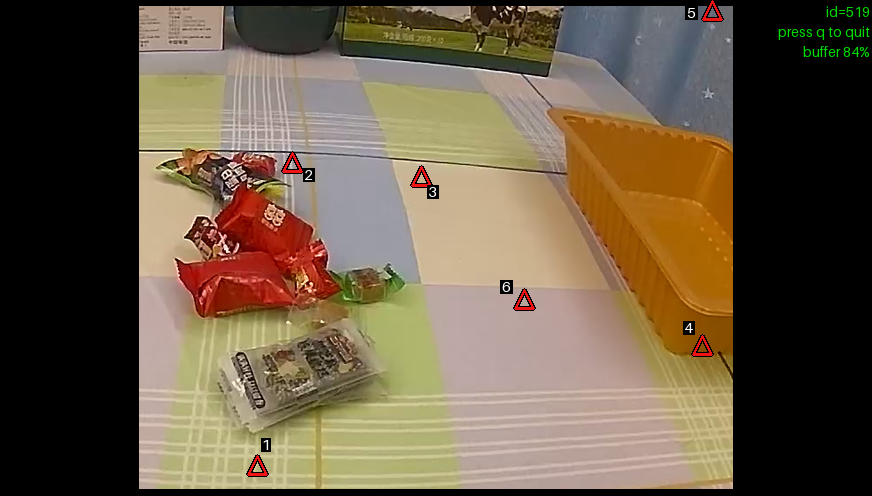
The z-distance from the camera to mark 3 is 56.6 cm.
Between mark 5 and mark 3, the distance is 69.7 cm.
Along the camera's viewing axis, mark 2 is 54.7 cm out.
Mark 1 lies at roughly 30.1 cm from the camera.
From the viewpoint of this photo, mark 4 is 43.5 cm away.
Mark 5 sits 96.4 cm from the camera.
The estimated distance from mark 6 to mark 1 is 22.4 cm.
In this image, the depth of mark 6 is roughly 45.5 cm.
